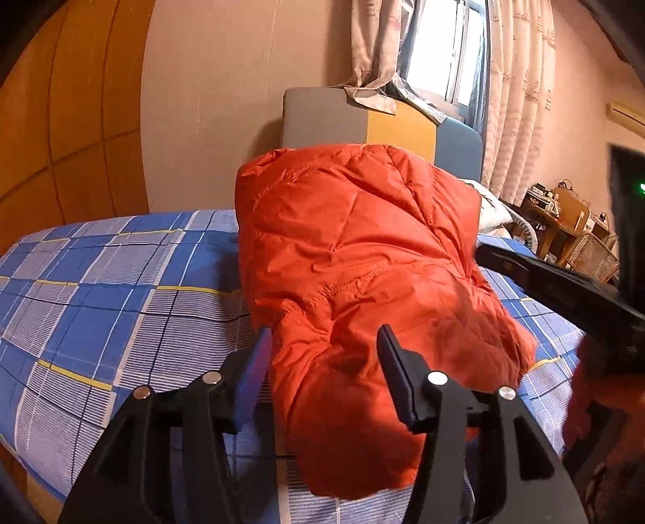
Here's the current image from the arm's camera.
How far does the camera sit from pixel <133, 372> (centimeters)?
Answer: 19 cm.
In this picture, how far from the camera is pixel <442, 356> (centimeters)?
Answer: 12 cm.
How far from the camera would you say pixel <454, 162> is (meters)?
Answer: 1.13 m.
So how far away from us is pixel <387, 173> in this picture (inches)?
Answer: 8 in.
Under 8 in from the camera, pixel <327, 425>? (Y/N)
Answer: Y.
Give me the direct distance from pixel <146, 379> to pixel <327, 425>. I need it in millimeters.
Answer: 199 mm.
